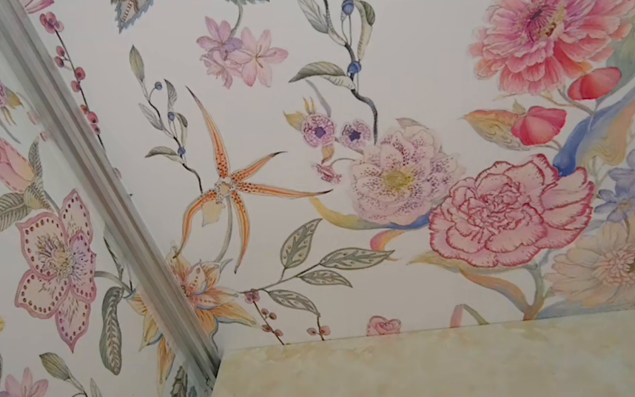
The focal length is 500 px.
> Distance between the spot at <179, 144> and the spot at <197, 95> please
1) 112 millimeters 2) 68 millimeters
2
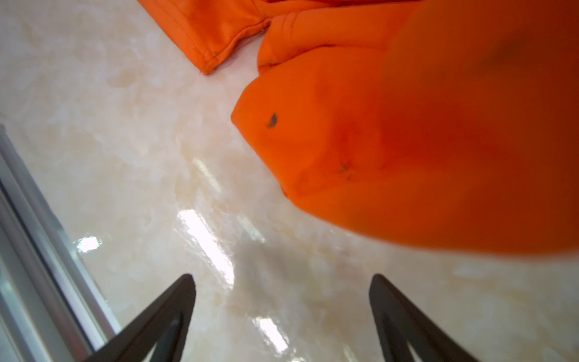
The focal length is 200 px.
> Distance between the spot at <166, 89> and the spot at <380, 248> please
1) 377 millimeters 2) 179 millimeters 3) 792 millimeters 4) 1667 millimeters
2
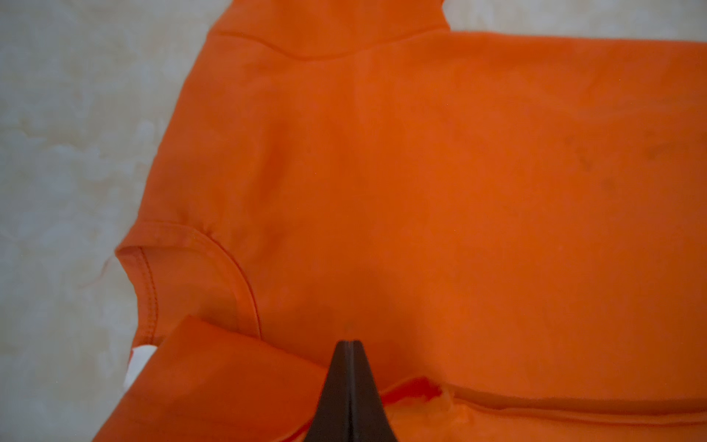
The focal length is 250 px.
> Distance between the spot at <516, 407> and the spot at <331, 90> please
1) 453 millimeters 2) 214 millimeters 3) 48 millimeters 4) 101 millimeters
2
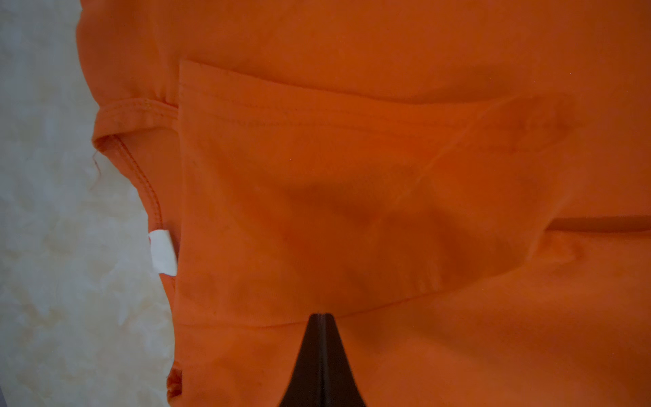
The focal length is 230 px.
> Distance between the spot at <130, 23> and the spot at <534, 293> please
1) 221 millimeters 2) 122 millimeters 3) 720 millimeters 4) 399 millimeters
1
